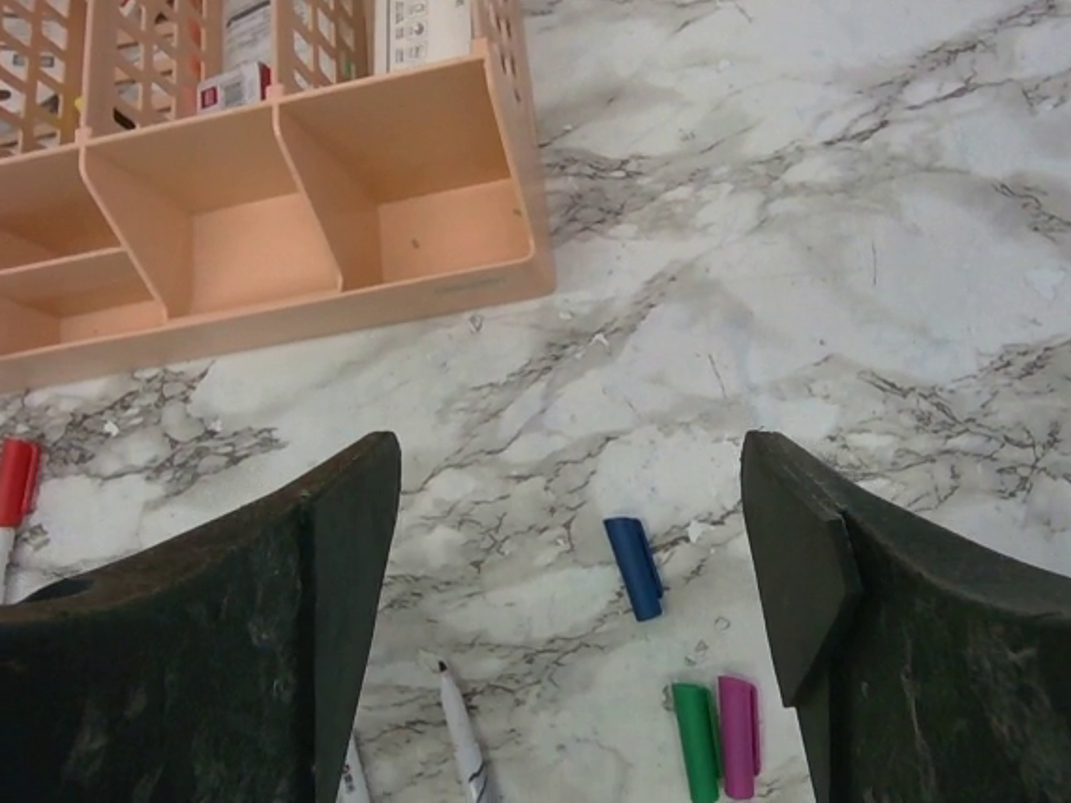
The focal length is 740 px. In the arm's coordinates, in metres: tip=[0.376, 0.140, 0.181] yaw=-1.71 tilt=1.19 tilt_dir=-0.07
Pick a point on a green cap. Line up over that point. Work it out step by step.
Green cap: pixel (694, 698)
Where the gripper would land: (652, 516)
Gap right in the image ≈ 0.015 m
Gap up in the image ≈ -0.069 m
Image right, in the arm's axes = (cos(yaw), sin(yaw)) = (cos(-1.71), sin(-1.71)) = (-0.139, -0.990)
Image up, in the arm's axes = (-sin(yaw), cos(yaw)) = (0.990, -0.139)
Move = gap right · image right + gap up · image up = 0.015 · (-0.139, -0.990) + (-0.069) · (0.990, -0.139) = (-0.070, -0.005) m
Goal = tip + move = (0.376, 0.140) + (-0.070, -0.005) = (0.306, 0.135) m
Length of the move = √((-0.070)² + (-0.005)²) = 0.070 m
Lined up to begin with (within 0.02 m)? 0.070 ≥ 0.02, so no
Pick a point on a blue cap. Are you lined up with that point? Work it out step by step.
Blue cap: pixel (627, 535)
Where the gripper would land: (652, 516)
Gap right in the image ≈ -0.009 m
Gap up in the image ≈ -0.007 m
Image right, in the arm's axes = (cos(yaw), sin(yaw)) = (cos(-1.71), sin(-1.71)) = (-0.139, -0.990)
Image up, in the arm's axes = (-sin(yaw), cos(yaw)) = (0.990, -0.139)
Move = gap right · image right + gap up · image up = -0.009 · (-0.139, -0.990) + (-0.007) · (0.990, -0.139) = (-0.006, 0.010) m
Goal = tip + move = (0.376, 0.140) + (-0.006, 0.010) = (0.370, 0.150) m
Length of the move = √((-0.006)² + 0.010²) = 0.012 m
Lined up (within 0.02 m)? 0.012 < 0.02, so yes
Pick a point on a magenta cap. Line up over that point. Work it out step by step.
Magenta cap: pixel (739, 695)
Where the gripper would land: (652, 516)
Gap right in the image ≈ 0.032 m
Gap up in the image ≈ -0.067 m
Image right, in the arm's axes = (cos(yaw), sin(yaw)) = (cos(-1.71), sin(-1.71)) = (-0.139, -0.990)
Image up, in the arm's axes = (-sin(yaw), cos(yaw)) = (0.990, -0.139)
Move = gap right · image right + gap up · image up = 0.032 · (-0.139, -0.990) + (-0.067) · (0.990, -0.139) = (-0.071, -0.022) m
Goal = tip + move = (0.376, 0.140) + (-0.071, -0.022) = (0.305, 0.118) m
Length of the move = √((-0.071)² + (-0.022)²) = 0.074 m
Lined up to begin with (within 0.02 m)? 0.074 ≥ 0.02, so no
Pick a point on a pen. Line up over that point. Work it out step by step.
Pen: pixel (469, 757)
Where the gripper would land: (652, 516)
Gap right in the image ≈ -0.073 m
Gap up in the image ≈ -0.090 m
Image right, in the arm's axes = (cos(yaw), sin(yaw)) = (cos(-1.71), sin(-1.71)) = (-0.139, -0.990)
Image up, in the arm's axes = (-sin(yaw), cos(yaw)) = (0.990, -0.139)
Move = gap right · image right + gap up · image up = -0.073 · (-0.139, -0.990) + (-0.090) · (0.990, -0.139) = (-0.079, 0.085) m
Goal = tip + move = (0.376, 0.140) + (-0.079, 0.085) = (0.297, 0.225) m
Length of the move = √((-0.079)² + 0.085²) = 0.116 m
Lined up to begin with (within 0.02 m)? 0.116 ≥ 0.02, so no
